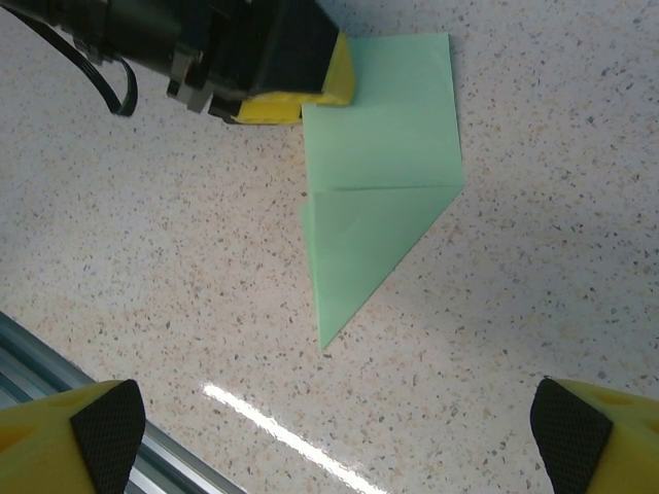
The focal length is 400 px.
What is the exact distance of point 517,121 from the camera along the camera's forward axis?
0.248 m

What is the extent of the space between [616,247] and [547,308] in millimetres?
49

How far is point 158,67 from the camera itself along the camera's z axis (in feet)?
0.637

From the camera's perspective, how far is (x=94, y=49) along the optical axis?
0.627 ft

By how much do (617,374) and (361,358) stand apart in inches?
5.28

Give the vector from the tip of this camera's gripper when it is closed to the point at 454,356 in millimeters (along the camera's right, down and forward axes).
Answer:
(69, 26, 137)

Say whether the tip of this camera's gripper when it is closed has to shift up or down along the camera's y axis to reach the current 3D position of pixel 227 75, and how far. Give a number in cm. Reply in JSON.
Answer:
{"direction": "up", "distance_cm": 11.7}

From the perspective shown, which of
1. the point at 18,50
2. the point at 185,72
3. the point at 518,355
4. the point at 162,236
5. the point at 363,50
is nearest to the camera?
the point at 185,72

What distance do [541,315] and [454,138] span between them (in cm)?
12.0

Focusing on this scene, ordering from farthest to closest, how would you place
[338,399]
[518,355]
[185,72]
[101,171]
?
[101,171]
[338,399]
[518,355]
[185,72]

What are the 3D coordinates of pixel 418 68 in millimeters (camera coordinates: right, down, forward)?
(60, -126, 276)

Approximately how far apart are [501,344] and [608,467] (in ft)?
0.531

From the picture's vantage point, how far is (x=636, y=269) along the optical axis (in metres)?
0.211

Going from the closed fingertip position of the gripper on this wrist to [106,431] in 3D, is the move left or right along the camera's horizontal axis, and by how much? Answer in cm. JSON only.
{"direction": "left", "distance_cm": 4.7}

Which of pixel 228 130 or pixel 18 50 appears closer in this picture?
pixel 228 130

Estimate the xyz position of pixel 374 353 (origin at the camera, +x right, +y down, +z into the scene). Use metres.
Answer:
(0.026, 0.062, 0.244)

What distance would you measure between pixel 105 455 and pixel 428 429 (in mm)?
186

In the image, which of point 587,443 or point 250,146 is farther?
point 250,146

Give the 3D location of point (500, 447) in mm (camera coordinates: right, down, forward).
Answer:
(90, 104, 213)

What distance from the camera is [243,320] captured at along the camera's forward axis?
0.906 feet

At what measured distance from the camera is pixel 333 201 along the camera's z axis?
0.274m

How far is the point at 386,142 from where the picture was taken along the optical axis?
0.891 ft

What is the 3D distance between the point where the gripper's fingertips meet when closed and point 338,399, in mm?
162

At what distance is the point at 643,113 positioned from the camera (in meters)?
0.227

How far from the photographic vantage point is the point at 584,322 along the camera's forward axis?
213mm

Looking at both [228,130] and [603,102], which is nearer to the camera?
[603,102]

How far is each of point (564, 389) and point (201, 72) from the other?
189mm
